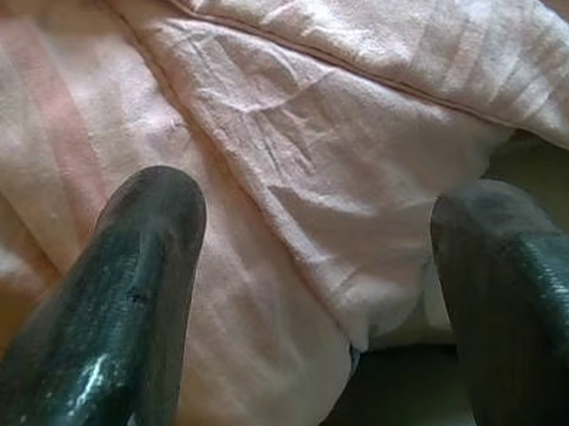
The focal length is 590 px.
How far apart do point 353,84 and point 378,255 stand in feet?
0.169

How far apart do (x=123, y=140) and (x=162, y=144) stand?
0.034 ft

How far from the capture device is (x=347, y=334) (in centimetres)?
18.3

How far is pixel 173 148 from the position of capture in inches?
6.17

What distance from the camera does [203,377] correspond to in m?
0.163

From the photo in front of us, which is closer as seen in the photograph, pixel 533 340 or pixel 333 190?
pixel 533 340

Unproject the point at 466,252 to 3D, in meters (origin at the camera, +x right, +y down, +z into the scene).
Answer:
(0.027, 0.006, 0.088)

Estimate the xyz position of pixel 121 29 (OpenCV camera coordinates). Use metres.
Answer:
(-0.047, -0.053, 0.162)

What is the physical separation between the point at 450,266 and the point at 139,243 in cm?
5.3

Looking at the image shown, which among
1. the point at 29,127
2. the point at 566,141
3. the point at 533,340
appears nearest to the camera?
the point at 533,340

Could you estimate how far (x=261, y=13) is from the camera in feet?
0.533

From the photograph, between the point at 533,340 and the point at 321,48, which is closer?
the point at 533,340

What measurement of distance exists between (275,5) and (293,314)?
3.51 inches

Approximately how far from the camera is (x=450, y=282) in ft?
0.324

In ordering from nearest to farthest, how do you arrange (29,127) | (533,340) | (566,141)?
1. (533,340)
2. (29,127)
3. (566,141)

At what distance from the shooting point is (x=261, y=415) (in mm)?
173

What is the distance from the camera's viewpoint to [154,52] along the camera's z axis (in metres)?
0.161

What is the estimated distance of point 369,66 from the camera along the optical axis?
0.165 metres

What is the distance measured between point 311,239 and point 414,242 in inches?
1.53

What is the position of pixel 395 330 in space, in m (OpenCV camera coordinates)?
(0.044, 0.046, 0.234)

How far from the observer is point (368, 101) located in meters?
0.164

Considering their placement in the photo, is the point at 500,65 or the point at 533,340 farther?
the point at 500,65

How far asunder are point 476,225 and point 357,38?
0.097 meters
